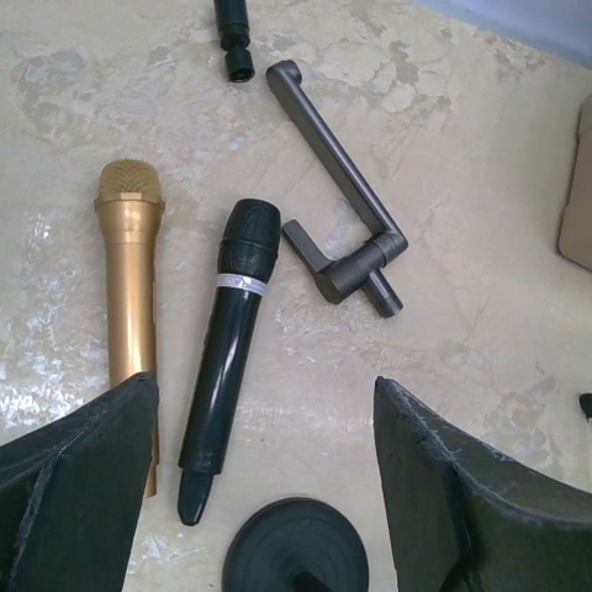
Q: Direction check: does moving the grey metal crank-shaped bar @ (352,184) to the gold microphone @ (131,290) mean going left or right in the image?
A: Left
Q: Considering only the image's vertical axis, to reach the gold microphone @ (131,290), which way does the grey metal crank-shaped bar @ (352,184) need to move?
A: Down
